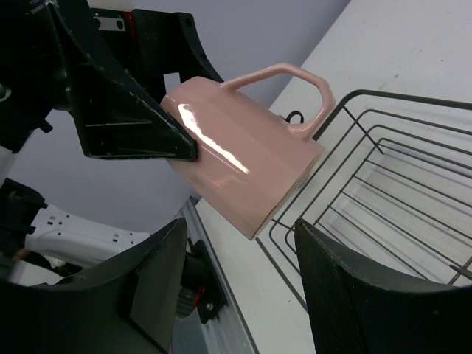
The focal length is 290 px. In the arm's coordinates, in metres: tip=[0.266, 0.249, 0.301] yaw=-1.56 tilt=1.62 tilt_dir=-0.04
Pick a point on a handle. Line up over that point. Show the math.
Handle: at (304, 130)
Where the gripper would land: (441, 333)
Error right in the picture ≈ 0.035 m (measured parallel to the ground, though from here the point appears left of the landing spot)
Error up in the picture ≈ 0.061 m
Picture right, in the arm's axes = (cos(yaw), sin(yaw)) = (cos(-1.56), sin(-1.56)) = (0.011, -1.000)
Picture up, in the arm's axes = (-sin(yaw), cos(yaw)) = (1.000, 0.011)
Move = error right × picture right + error up × picture up = 0.035 × (0.011, -1.000) + 0.061 × (1.000, 0.011) = (0.061, -0.034) m
Target = tip + move = (0.266, 0.249) + (0.061, -0.034) = (0.327, 0.215) m
Distance to move = √(0.061² + (-0.034)²) = 0.070 m
Already lined up (within 0.02 m)? 0.070 ≥ 0.02, so no
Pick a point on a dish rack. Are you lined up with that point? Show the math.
Dish rack: at (387, 191)
Where the gripper would land: (441, 333)
Error right in the picture ≈ 0.012 m (measured parallel to the ground, though from here the point appears left of the landing spot)
Error up in the picture ≈ 0.184 m
Picture right, in the arm's axes = (cos(yaw), sin(yaw)) = (cos(-1.56), sin(-1.56)) = (0.011, -1.000)
Picture up, in the arm's axes = (-sin(yaw), cos(yaw)) = (1.000, 0.011)
Move = error right × picture right + error up × picture up = 0.012 × (0.011, -1.000) + 0.184 × (1.000, 0.011) = (0.184, -0.010) m
Target = tip + move = (0.266, 0.249) + (0.184, -0.010) = (0.450, 0.239) m
Distance to move = √(0.184² + (-0.010)²) = 0.184 m
Lined up (within 0.02 m)? 0.184 ≥ 0.02, so no
